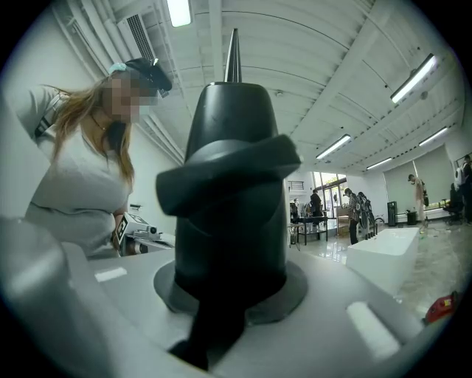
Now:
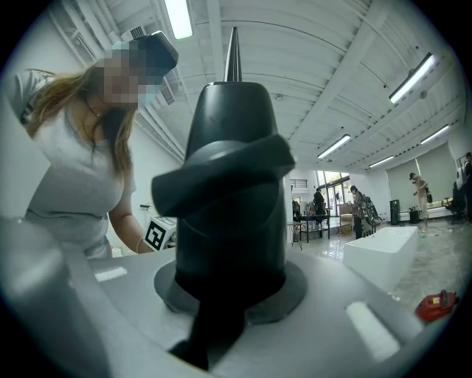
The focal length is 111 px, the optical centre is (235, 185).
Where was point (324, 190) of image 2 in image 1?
[320, 191]
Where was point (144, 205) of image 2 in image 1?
[135, 205]
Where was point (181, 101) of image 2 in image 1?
[177, 95]
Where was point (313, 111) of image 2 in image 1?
[313, 109]
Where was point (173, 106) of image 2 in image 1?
[168, 100]
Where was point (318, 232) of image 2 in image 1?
[316, 234]
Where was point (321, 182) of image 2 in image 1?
[317, 184]
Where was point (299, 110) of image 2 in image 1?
[299, 108]
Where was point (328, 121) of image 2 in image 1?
[328, 120]
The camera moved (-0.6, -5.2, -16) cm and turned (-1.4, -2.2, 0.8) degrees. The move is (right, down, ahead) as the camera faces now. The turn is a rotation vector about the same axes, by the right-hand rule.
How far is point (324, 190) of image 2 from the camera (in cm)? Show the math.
In image 1: (320, 191)
Lens distortion: too large to triangulate
Depth by eye ≈ 375.4 cm
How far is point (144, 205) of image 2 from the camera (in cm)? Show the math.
In image 1: (135, 205)
Lens distortion: too large to triangulate
Depth by eye ≈ 182.0 cm
